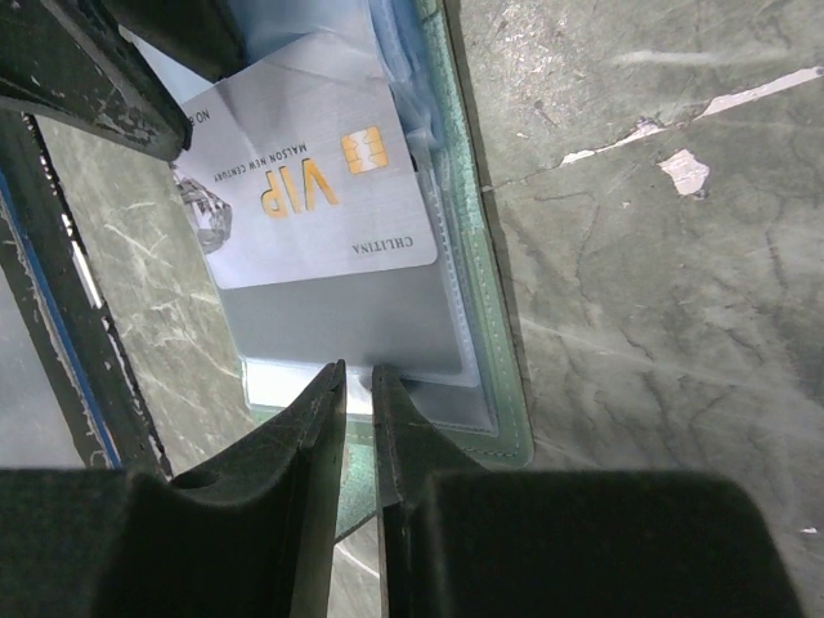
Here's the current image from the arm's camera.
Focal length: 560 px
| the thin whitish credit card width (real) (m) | 0.056 |
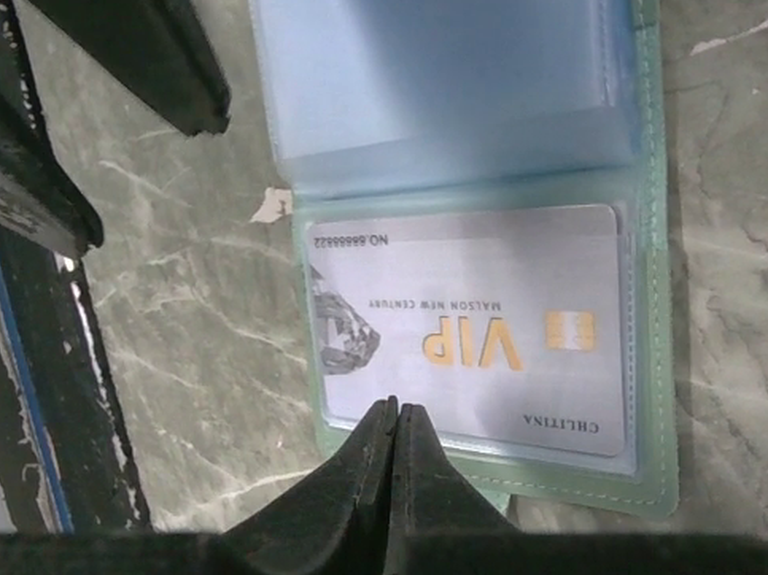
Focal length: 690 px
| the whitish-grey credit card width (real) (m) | 0.056 |
